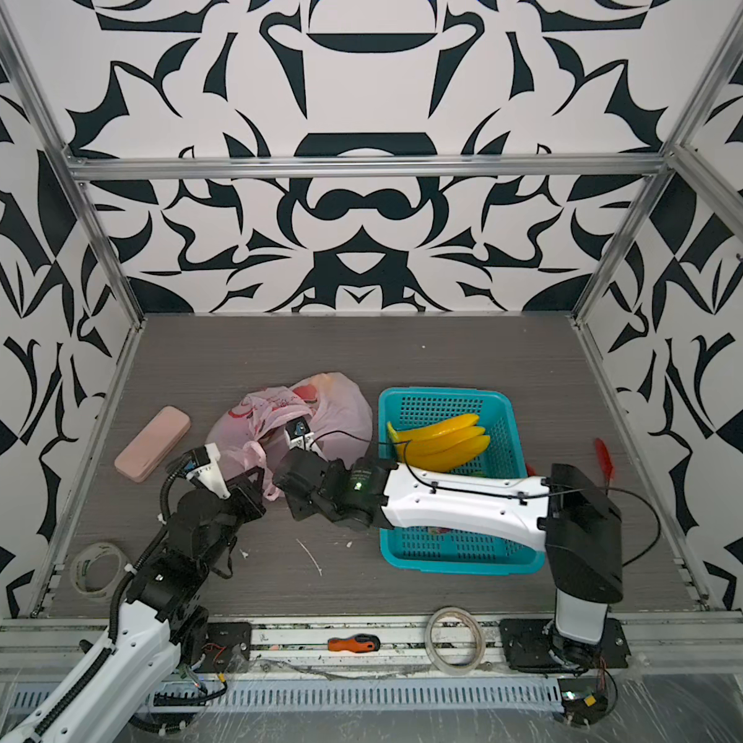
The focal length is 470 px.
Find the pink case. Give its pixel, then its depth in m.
(140, 457), 0.944 m
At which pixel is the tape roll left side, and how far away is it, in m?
(88, 552), 0.814 m
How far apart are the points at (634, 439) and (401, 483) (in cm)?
78.5
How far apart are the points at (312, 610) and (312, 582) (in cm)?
4.6
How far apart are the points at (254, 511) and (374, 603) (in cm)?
27.4
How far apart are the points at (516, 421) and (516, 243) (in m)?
0.476
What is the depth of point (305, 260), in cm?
115.5
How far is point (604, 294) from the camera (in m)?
1.197
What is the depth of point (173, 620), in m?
0.589
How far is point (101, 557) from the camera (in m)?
0.841
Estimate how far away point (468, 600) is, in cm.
80.1
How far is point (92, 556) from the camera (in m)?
0.828
